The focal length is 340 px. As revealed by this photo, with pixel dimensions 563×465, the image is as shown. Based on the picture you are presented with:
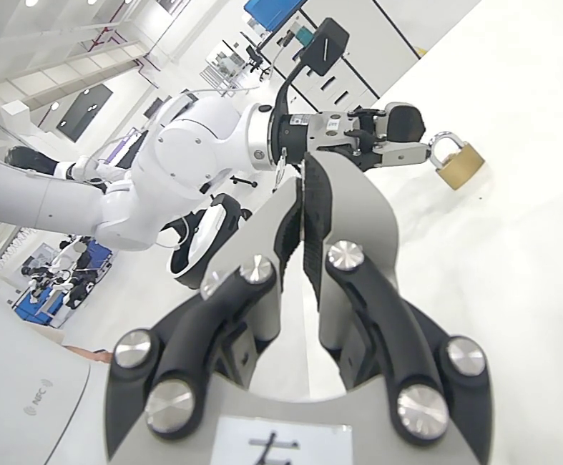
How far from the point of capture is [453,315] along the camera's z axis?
0.290 m

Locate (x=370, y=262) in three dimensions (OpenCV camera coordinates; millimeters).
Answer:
(23, 7, 88)

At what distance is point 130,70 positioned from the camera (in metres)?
5.270

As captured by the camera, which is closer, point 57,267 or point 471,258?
point 471,258

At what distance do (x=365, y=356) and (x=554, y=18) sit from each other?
519 millimetres

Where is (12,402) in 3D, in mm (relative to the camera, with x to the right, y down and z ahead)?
(-272, 174, 361)

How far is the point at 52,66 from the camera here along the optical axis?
4959 millimetres

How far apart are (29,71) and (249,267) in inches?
254.44

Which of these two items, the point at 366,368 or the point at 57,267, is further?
the point at 57,267

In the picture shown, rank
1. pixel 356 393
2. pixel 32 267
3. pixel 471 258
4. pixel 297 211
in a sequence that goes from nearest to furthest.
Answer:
pixel 356 393, pixel 297 211, pixel 471 258, pixel 32 267

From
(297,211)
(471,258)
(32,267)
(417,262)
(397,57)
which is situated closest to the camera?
(297,211)

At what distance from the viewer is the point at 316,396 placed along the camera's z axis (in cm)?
36.1

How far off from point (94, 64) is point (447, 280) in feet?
21.431

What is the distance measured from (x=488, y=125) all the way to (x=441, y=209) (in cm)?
11.6

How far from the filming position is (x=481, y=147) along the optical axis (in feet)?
1.188

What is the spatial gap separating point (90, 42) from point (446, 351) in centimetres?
690.6

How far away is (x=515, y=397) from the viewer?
0.224 metres

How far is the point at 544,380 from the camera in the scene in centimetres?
21.6

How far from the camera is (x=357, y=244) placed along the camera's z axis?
9.7 centimetres

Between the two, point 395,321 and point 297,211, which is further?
point 297,211

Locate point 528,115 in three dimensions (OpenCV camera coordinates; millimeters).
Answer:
(256, -119, 332)

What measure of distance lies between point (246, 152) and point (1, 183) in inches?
15.22

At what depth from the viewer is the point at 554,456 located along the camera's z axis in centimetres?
19.3
